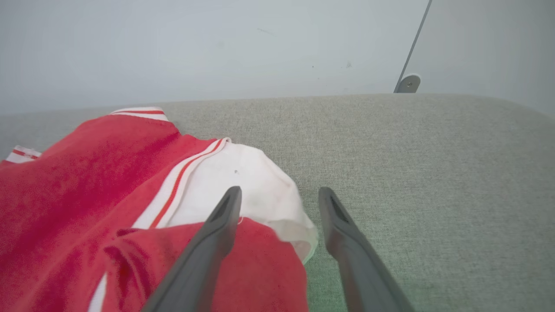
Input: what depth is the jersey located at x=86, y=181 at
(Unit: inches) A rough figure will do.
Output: About 5 inches.
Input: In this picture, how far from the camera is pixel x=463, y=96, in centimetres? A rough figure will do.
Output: Roughly 26 centimetres.
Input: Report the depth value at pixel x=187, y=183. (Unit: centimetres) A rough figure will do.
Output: Around 15 centimetres.
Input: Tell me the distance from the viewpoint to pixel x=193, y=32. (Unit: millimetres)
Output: Around 339 millimetres.
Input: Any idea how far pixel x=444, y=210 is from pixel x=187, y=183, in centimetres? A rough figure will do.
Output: Estimated: 19 centimetres.
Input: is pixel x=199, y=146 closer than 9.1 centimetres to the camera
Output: Nope.
